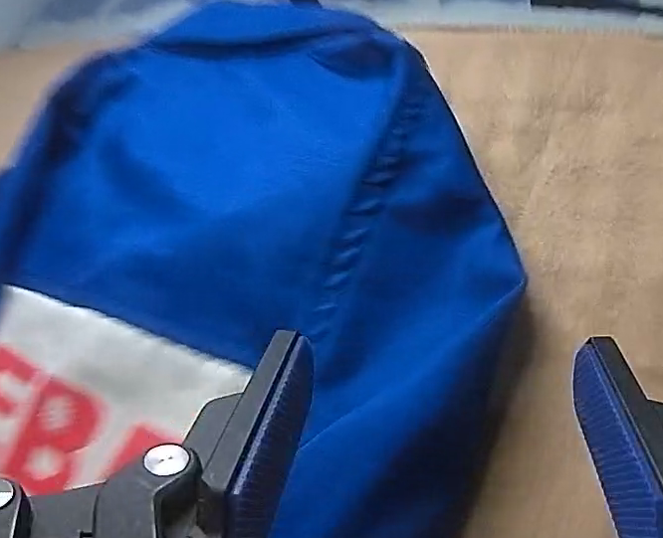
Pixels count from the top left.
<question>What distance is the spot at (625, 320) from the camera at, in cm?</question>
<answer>19.2 centimetres</answer>
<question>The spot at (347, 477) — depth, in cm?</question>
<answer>17.1 centimetres</answer>
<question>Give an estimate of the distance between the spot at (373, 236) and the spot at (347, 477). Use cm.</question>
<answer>8.2 centimetres</answer>
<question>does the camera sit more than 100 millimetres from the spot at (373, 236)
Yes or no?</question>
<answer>yes</answer>
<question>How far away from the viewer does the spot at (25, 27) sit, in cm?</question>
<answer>56.1 centimetres</answer>
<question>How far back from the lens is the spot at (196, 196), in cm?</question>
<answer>25.6 centimetres</answer>
